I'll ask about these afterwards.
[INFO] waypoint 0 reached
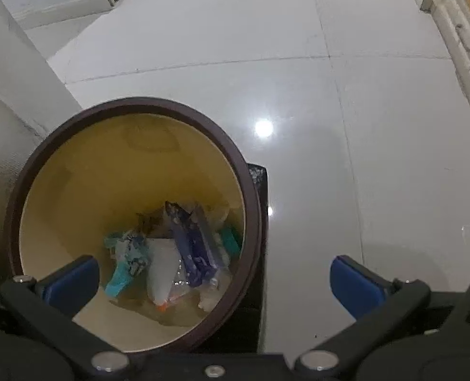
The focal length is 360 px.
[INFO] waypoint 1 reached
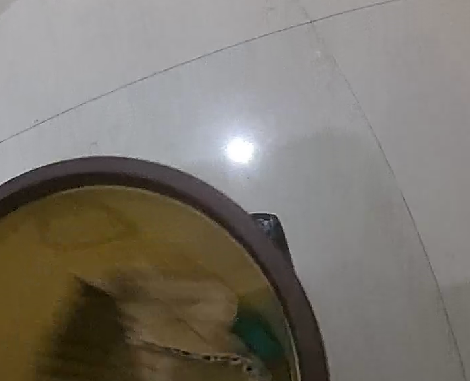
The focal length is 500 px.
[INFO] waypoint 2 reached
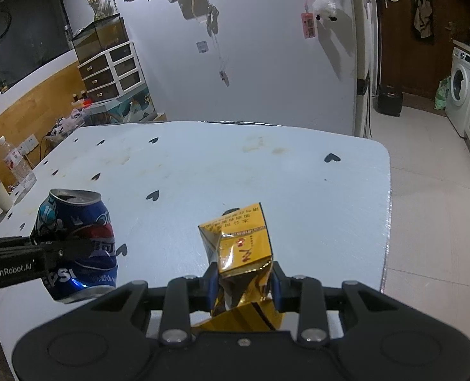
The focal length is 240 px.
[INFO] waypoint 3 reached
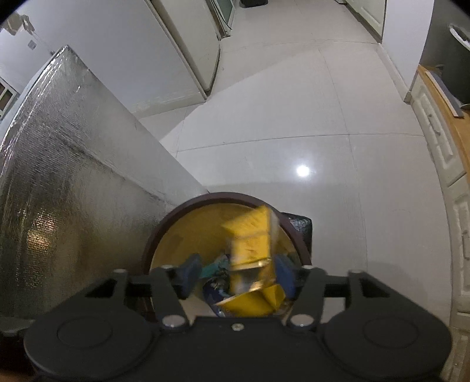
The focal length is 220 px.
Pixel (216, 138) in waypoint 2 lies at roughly 0.50 metres from the camera.
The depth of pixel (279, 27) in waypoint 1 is 0.90 metres.
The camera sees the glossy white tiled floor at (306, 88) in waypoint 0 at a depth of 0.90 metres.
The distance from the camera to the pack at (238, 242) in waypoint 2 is 0.14 metres.
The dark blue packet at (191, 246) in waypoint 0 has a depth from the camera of 0.46 metres.
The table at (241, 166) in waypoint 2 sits 0.41 metres from the camera.
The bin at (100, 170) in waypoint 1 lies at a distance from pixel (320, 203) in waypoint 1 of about 0.55 metres.
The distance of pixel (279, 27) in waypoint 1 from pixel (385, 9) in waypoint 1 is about 0.21 metres.
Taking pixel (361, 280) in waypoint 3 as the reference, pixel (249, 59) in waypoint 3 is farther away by 1.03 metres.
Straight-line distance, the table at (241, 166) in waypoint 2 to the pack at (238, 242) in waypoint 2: 0.28 metres.
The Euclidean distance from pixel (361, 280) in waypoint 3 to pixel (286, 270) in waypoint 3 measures 0.04 metres.
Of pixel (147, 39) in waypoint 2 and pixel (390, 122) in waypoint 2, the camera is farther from pixel (390, 122) in waypoint 2.
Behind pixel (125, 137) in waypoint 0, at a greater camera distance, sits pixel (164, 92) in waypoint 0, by 0.56 metres.
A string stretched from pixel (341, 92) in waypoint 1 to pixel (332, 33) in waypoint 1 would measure 0.13 metres.
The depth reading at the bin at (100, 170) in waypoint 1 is 0.25 metres.
